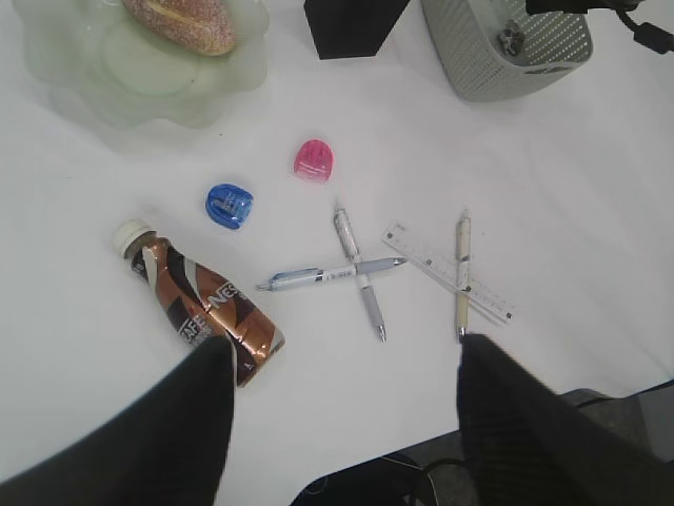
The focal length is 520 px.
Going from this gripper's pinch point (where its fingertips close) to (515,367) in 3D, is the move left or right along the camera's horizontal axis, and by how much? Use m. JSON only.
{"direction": "right", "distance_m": 0.032}

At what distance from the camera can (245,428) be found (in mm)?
446

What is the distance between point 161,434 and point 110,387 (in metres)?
0.389

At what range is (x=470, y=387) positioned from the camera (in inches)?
4.30

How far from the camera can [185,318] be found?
41.0cm

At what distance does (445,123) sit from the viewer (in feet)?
2.012

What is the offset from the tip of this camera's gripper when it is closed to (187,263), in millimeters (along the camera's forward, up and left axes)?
(311, 8, 127)

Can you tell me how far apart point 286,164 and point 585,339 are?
0.385 metres

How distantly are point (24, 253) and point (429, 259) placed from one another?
37.3 centimetres

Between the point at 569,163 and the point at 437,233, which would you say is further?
the point at 569,163

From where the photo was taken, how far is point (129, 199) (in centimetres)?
47.0

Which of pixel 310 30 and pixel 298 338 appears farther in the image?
pixel 310 30

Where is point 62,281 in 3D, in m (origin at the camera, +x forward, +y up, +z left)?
(0.433, -0.039, 0.228)

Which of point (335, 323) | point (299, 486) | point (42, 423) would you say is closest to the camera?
point (42, 423)

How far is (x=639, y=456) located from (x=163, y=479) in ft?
0.222

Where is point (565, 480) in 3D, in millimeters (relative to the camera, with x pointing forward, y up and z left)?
(69, -32, -30)

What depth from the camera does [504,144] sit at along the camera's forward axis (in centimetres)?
63.2

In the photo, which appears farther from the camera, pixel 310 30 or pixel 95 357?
pixel 310 30

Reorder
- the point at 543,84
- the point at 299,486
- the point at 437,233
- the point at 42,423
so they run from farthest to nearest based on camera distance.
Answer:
the point at 543,84 > the point at 437,233 > the point at 299,486 > the point at 42,423

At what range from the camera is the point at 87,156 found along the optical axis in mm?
470

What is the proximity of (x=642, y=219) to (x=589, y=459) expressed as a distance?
2.287 ft

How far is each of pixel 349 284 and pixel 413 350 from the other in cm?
9.2

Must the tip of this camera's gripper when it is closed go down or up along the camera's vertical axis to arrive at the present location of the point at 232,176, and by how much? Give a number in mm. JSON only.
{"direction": "up", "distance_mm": 88}

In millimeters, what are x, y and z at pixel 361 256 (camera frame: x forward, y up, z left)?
(527, -23, -24)

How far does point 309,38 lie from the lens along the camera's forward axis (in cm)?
58.5

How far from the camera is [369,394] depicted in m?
0.489

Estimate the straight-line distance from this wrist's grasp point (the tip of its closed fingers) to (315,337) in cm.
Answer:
37.4
